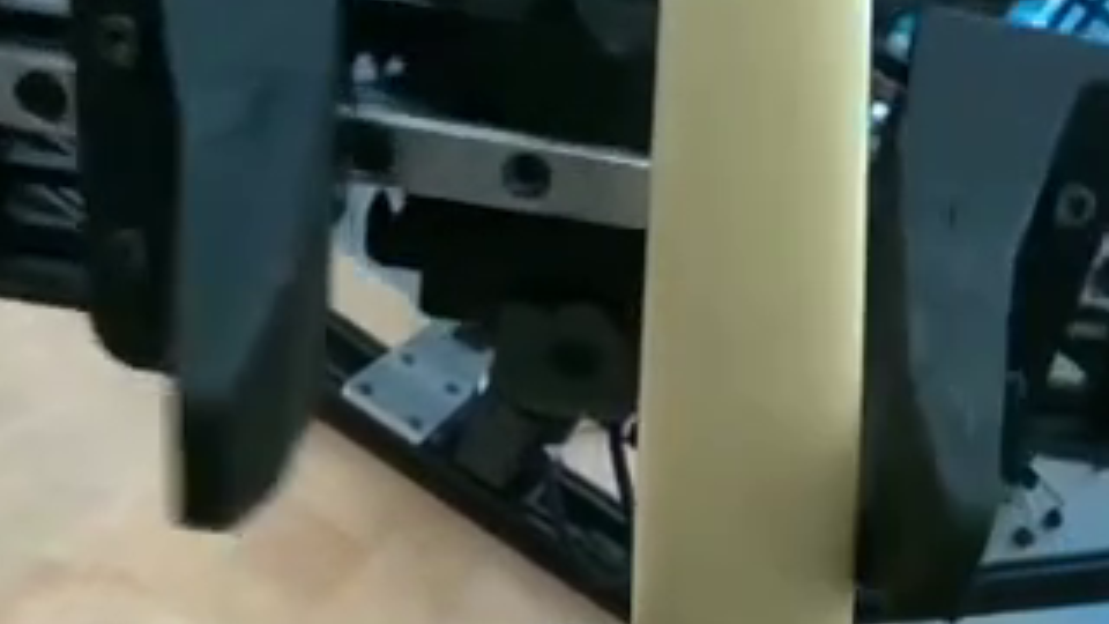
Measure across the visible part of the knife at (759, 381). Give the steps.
True size ≈ 1.8 cm
Endpoints: (643, 376), (861, 386)
Size in the image = √((861 - 643)² + (386 - 376)²) = 218 px
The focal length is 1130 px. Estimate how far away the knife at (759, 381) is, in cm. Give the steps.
Distance from the camera = focal length × true size / size in the image = 1130 × 1.8 / 218 = 9.3 cm
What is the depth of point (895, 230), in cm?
11.2
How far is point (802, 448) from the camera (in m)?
0.093
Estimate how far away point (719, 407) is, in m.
0.091
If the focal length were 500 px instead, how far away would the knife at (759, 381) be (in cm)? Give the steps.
Distance from the camera = focal length × true size / size in the image = 500 × 1.8 / 218 = 4.1 cm
